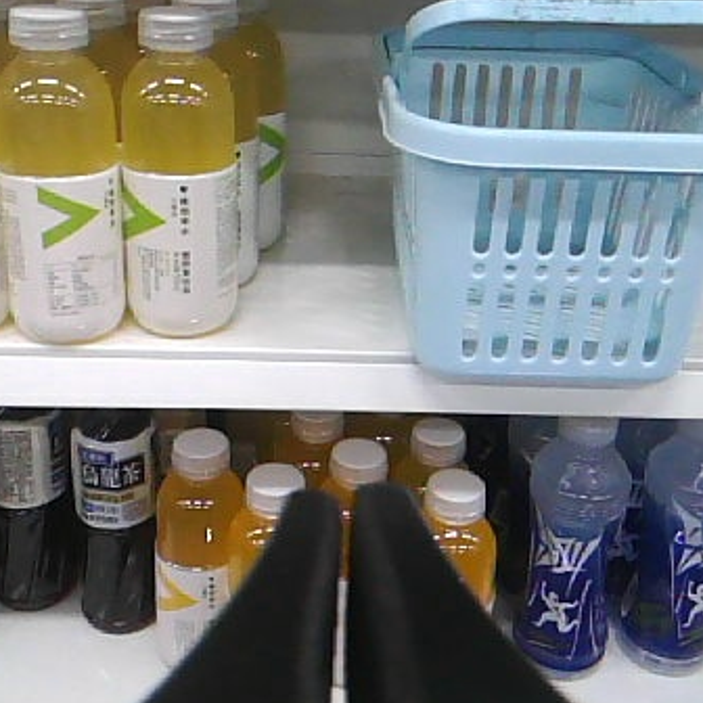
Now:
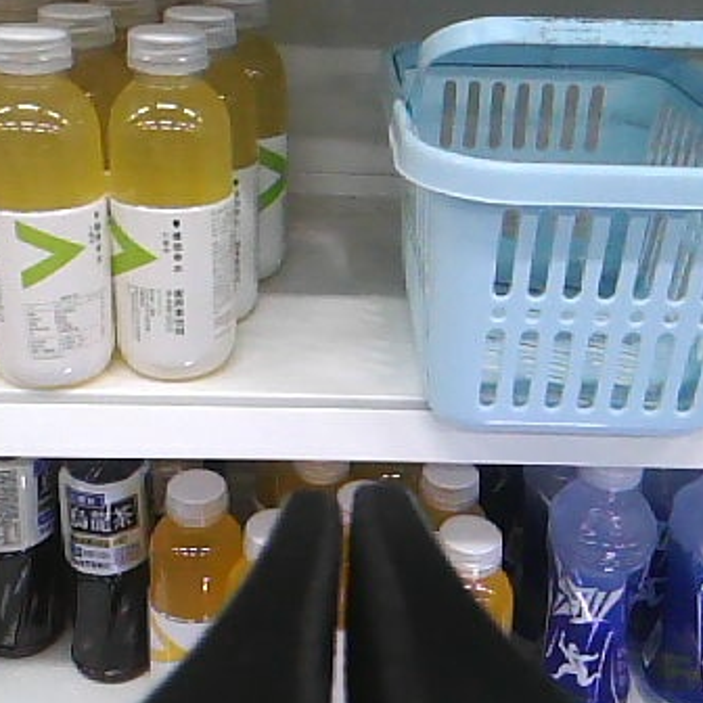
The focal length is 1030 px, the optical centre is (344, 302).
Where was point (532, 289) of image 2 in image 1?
[509, 247]
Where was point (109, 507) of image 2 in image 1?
[118, 464]
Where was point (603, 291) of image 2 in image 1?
[574, 249]
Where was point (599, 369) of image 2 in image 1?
[571, 322]
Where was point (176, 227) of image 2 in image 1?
[183, 192]
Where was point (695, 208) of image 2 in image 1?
[656, 170]
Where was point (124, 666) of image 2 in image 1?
[131, 617]
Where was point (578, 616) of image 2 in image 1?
[558, 565]
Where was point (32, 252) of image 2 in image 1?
[51, 215]
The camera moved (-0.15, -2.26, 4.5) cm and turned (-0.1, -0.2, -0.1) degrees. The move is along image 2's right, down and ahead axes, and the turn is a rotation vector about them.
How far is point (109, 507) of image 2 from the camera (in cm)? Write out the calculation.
Match in image 1: (118, 464)
Lens distortion: small
With the camera's turn undone = (118, 464) rotated by (0.1, 0.2, 0.1) degrees = (122, 462)
Shift in y = 462 - 507 = -45 px
Pixels from centre = 462 - 302 = 160 px
Depth = (focal length * move down - pixels from centre * move ahead) / shift = (1030 * (-2.26) - 160 * 4.5) / (-45) = (-2327.8 - 720) / (-45) = -3047.8 / (-45) = 67.7 cm
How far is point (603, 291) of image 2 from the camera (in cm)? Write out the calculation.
Match in image 1: (574, 249)
Lens distortion: small
With the camera's turn undone = (574, 249) rotated by (0.1, 0.2, 0.1) degrees = (578, 248)
Shift in y = 248 - 291 = -43 px
Pixels from centre = 248 - 302 = -54 px
Depth = (focal length * move down - pixels from centre * move ahead) / shift = (1030 * (-2.26) - (-54) * 4.5) / (-43) = (-2327.8 - (-243)) / (-43) = -2084.8 / (-43) = 48.5 cm
